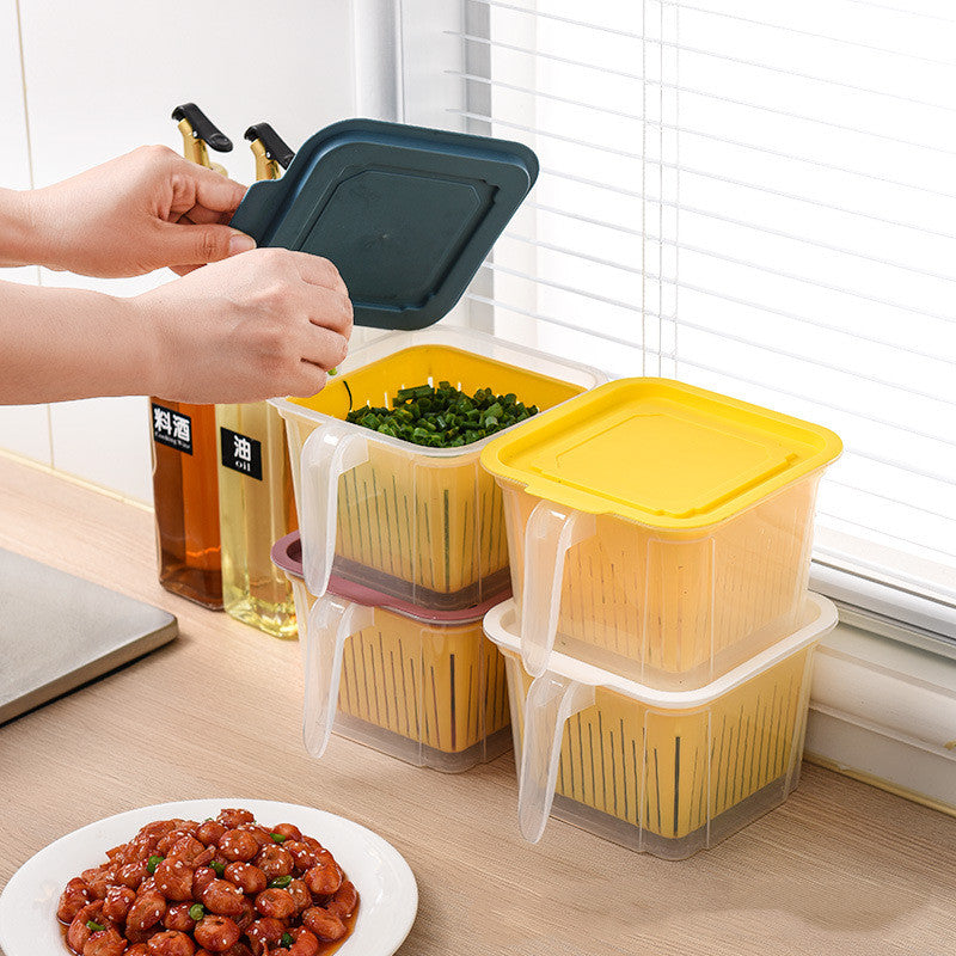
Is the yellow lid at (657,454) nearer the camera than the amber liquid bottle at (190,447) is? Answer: Yes.
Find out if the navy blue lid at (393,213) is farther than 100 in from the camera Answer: No.
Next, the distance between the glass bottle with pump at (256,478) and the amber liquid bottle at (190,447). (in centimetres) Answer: About 5.4 cm.
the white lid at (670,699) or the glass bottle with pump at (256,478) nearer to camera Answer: The white lid.
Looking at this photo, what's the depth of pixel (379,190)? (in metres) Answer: About 1.360 m.
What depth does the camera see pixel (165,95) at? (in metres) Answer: About 1.670 m.
